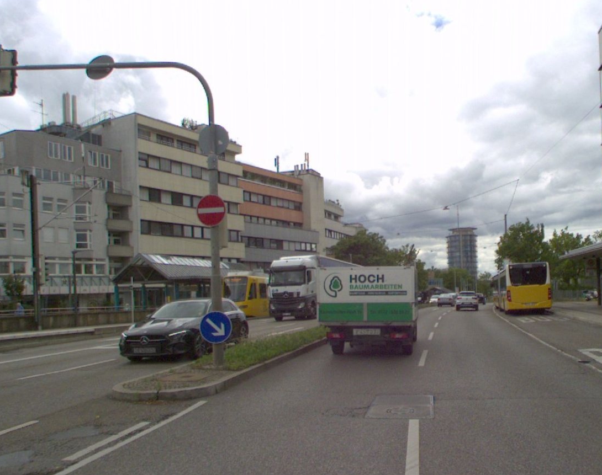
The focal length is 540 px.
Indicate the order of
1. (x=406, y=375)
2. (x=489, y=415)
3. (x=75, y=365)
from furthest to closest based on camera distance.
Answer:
1. (x=75, y=365)
2. (x=406, y=375)
3. (x=489, y=415)

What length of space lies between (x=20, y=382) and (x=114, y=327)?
1959 centimetres

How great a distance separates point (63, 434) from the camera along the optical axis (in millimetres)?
6271

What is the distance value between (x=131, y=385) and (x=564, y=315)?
24.1 m

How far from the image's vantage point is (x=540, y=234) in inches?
1817

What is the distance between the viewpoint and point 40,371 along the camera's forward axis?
12.1 m

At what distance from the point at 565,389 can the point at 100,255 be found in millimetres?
59048

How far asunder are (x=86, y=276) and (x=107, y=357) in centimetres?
4847

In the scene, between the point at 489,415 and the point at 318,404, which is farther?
the point at 318,404

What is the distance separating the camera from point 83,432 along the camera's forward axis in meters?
6.25

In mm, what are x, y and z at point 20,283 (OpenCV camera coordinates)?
(-23468, 4130, 49931)

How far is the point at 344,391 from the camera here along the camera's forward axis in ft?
26.5

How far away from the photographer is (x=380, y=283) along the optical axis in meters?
11.2

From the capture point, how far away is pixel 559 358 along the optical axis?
1093cm

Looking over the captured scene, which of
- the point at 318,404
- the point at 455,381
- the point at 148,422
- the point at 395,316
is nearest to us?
the point at 148,422

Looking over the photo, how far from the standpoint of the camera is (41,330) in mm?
28217

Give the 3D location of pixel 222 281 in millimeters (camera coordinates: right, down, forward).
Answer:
(-6310, 3846, 47149)

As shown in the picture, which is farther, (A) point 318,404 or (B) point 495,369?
(B) point 495,369

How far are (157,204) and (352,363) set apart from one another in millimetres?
58225

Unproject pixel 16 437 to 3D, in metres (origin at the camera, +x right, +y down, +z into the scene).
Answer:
(-3.07, 2.19, 6.25)

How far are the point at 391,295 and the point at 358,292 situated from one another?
71 cm

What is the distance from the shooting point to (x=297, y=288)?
32.4m
